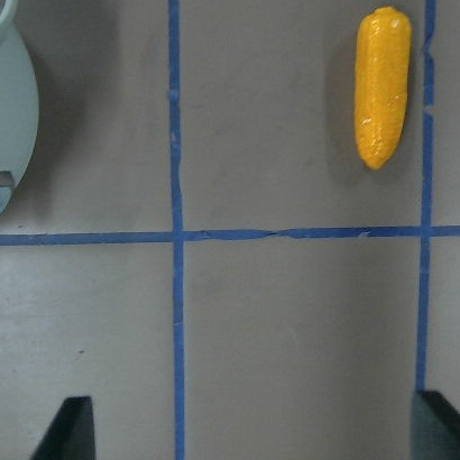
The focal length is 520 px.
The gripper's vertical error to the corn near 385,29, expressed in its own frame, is 19.2 centimetres up.
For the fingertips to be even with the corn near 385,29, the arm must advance 29.9 centimetres.
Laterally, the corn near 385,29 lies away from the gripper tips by 13.6 centimetres to the right.
